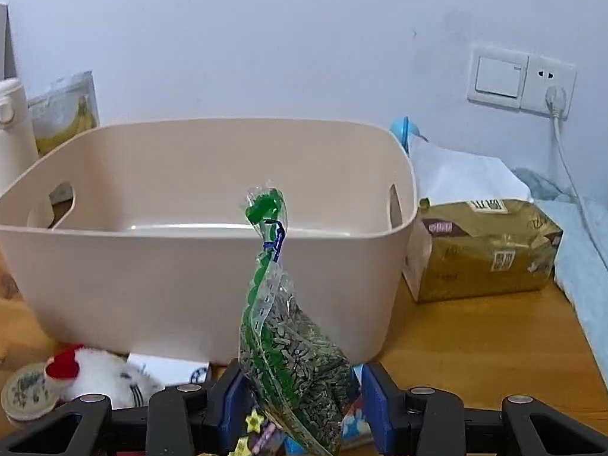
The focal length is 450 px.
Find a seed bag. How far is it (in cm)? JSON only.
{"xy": [304, 380], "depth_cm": 12.3}
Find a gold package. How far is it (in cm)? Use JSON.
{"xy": [478, 246], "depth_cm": 33.4}
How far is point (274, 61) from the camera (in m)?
0.608
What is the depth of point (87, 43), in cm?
60.2
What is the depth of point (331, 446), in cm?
12.7
